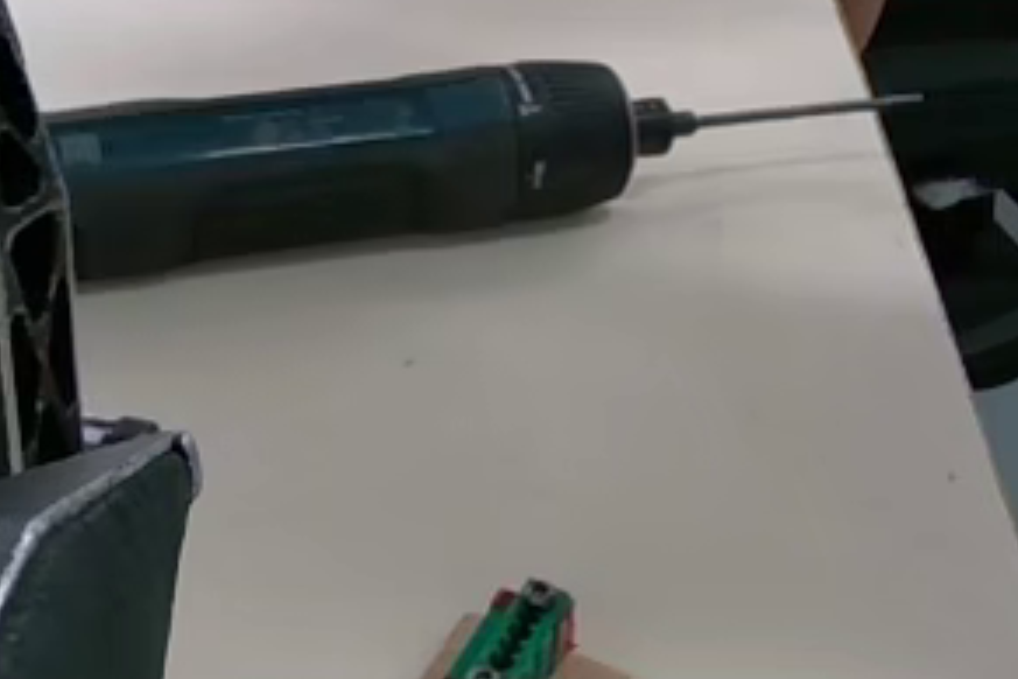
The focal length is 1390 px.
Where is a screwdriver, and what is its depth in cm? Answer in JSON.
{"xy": [187, 183], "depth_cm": 31.0}
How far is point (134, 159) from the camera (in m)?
0.31
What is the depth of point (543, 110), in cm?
34.2
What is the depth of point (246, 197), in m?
0.32
